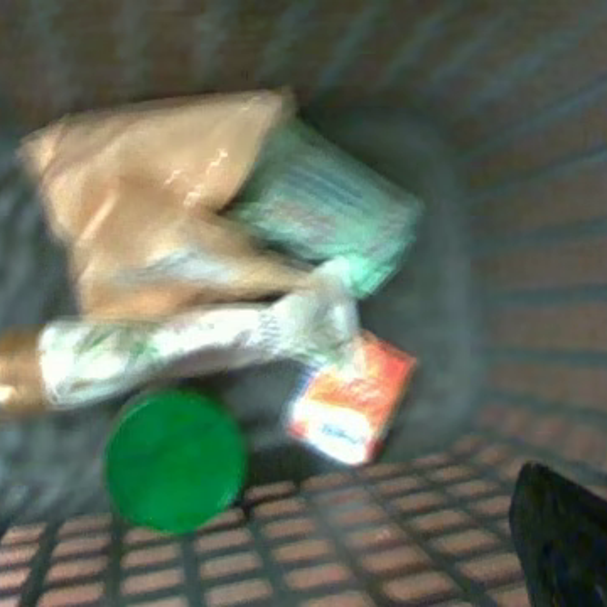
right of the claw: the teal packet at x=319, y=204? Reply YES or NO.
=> YES
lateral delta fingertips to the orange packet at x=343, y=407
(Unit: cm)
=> right: 5.4 centimeters
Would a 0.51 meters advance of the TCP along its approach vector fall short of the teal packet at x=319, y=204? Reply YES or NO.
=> NO
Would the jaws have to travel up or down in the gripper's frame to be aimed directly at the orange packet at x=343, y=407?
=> down
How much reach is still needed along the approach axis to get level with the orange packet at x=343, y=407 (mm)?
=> 206 millimeters
